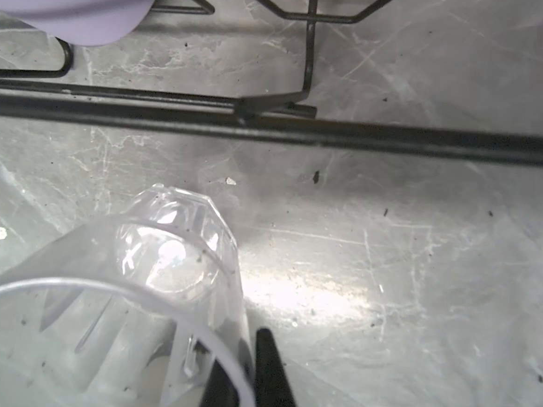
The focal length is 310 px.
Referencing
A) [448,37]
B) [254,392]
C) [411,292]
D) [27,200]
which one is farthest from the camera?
[27,200]

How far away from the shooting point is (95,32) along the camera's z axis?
13.5 cm

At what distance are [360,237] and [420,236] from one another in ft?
0.097

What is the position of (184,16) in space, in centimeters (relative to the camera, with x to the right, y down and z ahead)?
(-5.0, -10.0, 16.5)

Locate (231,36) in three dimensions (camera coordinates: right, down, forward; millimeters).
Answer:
(-22, -88, 164)

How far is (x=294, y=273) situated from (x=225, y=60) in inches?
4.78

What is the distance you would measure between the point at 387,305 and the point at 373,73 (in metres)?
0.118

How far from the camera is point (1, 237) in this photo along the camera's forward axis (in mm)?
213

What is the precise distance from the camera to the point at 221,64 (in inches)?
6.62

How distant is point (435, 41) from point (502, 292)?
0.124 metres

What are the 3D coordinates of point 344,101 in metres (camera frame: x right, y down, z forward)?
(0.038, -0.052, 0.166)

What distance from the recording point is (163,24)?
0.549ft

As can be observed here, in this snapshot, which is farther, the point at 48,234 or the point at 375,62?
the point at 48,234

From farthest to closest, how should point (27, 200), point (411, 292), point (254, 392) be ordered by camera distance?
point (27, 200), point (411, 292), point (254, 392)

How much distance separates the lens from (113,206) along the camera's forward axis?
0.642ft

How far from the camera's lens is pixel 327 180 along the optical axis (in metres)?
0.176

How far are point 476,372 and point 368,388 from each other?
0.185 ft

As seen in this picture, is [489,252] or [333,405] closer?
[489,252]

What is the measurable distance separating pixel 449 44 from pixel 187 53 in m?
0.136

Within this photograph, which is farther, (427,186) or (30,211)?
(30,211)

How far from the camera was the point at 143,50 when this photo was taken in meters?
0.172

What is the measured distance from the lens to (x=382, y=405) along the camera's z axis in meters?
0.198

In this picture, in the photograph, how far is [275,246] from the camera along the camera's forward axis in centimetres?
18.7
